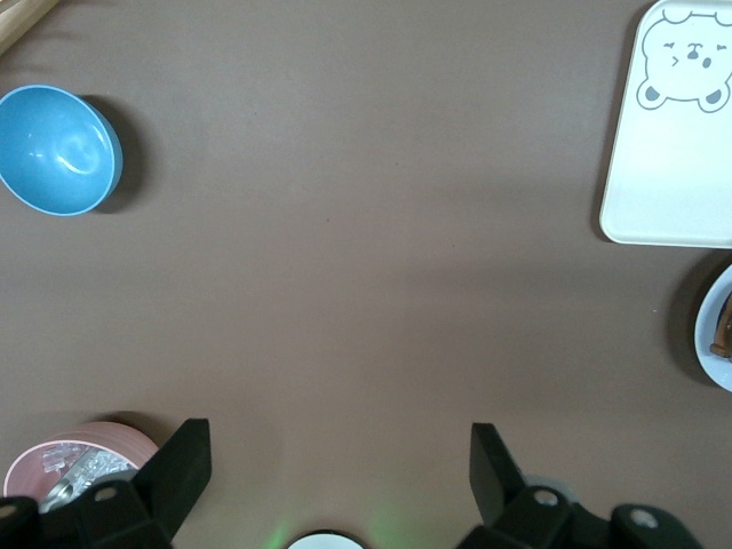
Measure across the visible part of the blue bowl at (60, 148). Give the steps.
Physical size ≈ 13.3 cm
Opposite edges: (61, 89), (61, 215)
Apparent size = 215 - 89 = 126 px
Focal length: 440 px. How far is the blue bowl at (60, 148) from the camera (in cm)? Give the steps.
Depth = focal length · physical size / apparent size = 440 · 13.3 / 126 = 46.4 cm
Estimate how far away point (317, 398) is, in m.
0.602
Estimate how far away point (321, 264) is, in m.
0.549
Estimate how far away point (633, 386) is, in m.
0.597
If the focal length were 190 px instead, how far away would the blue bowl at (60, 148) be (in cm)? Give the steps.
Depth = focal length · physical size / apparent size = 190 · 13.3 / 126 = 20.1 cm
